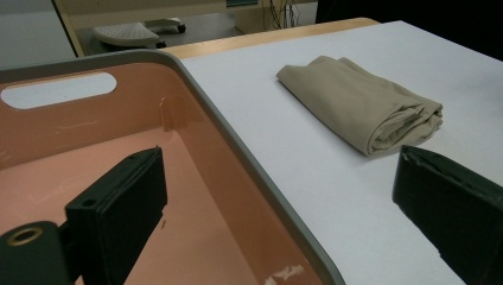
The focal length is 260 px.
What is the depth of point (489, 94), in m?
0.402
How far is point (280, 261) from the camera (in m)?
0.142
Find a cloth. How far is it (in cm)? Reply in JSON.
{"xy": [362, 103], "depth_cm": 29.0}
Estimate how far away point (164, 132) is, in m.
0.284
